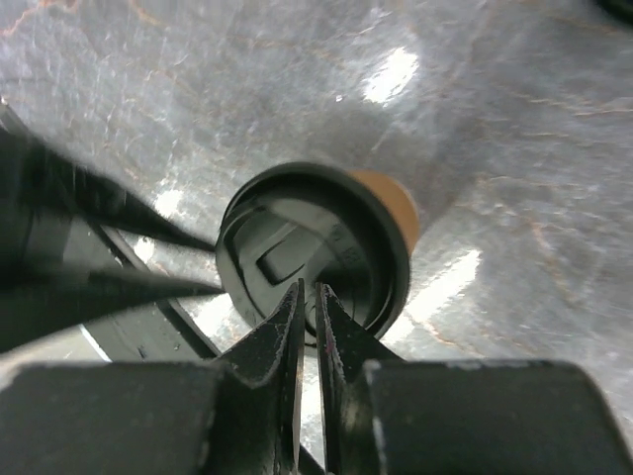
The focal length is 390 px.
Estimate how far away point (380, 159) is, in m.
0.24
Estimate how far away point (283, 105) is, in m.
0.26
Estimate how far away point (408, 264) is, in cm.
15.0
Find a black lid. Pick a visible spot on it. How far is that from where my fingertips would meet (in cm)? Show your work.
Where the fingertips would meet: pixel (309, 292), depth ≈ 14.9 cm
Black lid: pixel (304, 222), depth ≈ 14.7 cm
Ahead = object depth - fingertip depth = 14.7 - 14.9 = -0.2 cm
Right of the fingertips ≈ -0.2 cm
Down from the fingertips ≈ -2.7 cm
Distance = √(ahead² + right² + down²) = √((-0.2)² + (-0.2)² + (-2.7)²) = 2.7 cm
